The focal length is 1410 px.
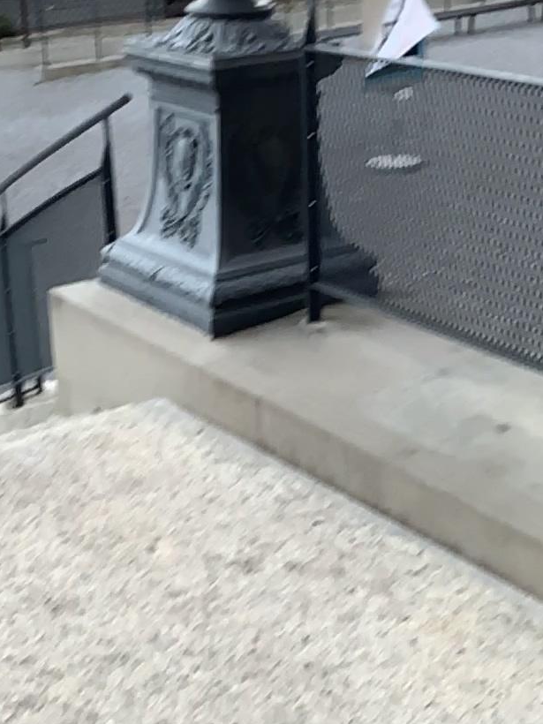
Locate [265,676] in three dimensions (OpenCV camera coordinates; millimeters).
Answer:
(-12, 591, 2656)

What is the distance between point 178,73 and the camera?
13.3ft

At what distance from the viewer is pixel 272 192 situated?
4.10 m

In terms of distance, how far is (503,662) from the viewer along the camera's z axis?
267cm

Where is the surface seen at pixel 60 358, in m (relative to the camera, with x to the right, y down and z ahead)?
(-0.68, -0.01, 4.48)

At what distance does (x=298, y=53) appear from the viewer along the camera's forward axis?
3973 mm

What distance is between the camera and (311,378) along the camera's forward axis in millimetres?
3633

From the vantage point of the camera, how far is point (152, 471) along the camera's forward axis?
3521 millimetres

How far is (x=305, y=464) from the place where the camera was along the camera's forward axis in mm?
3484

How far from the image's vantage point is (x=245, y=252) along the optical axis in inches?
161

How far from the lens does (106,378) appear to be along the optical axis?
4276 mm
